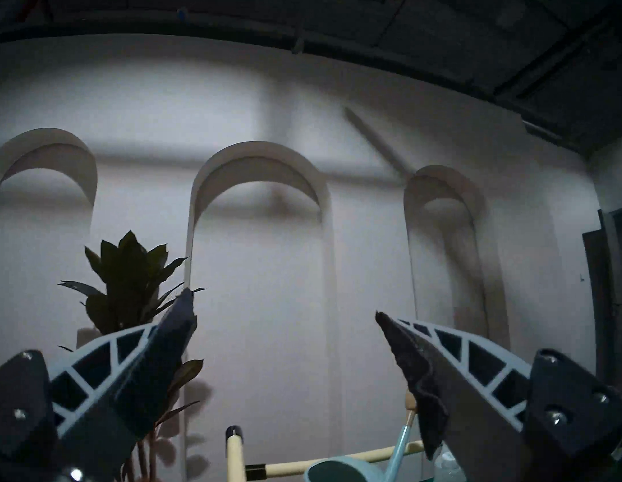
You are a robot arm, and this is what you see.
**Need the camera-distance difference: pixel column 541, row 152 minus pixel column 164, row 201.**
~1.50 m.

**Need the camera-distance difference: pixel column 398, row 4 minus pixel column 230, row 146.**
~1.55 m.

**Need the camera-distance difference: pixel column 460, row 136 minus pixel column 343, row 124.**
~0.33 m.

**Checking: how far is pixel column 450, row 249 from my camera right now?**
~2.08 m.

**Distance between pixel column 450, row 249 and pixel column 460, row 136 please**
~0.92 m.

